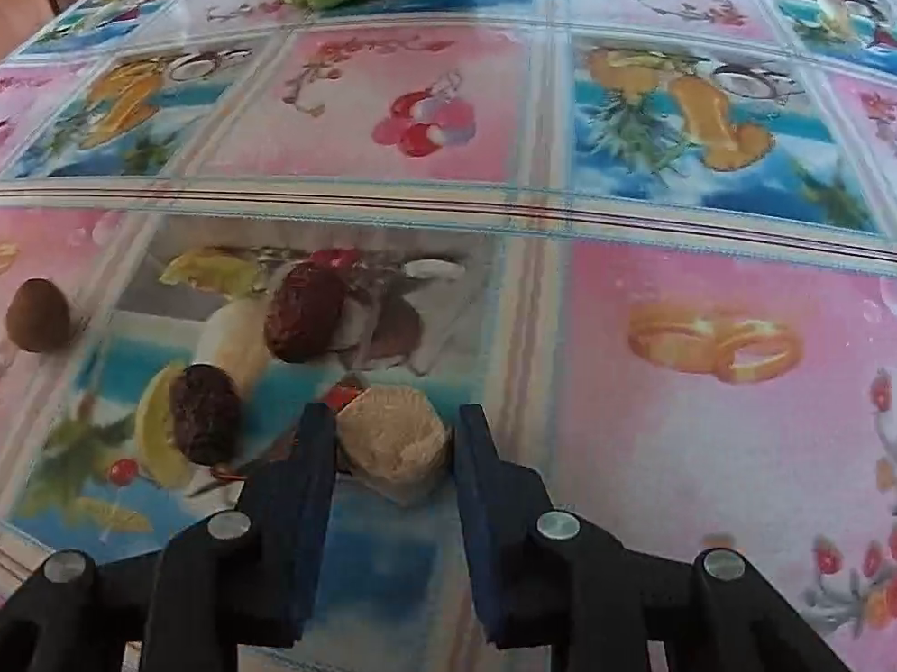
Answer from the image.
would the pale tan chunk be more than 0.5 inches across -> Yes
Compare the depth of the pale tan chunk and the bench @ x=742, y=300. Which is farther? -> The bench
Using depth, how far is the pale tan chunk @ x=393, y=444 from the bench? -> Approximately 4.2 inches
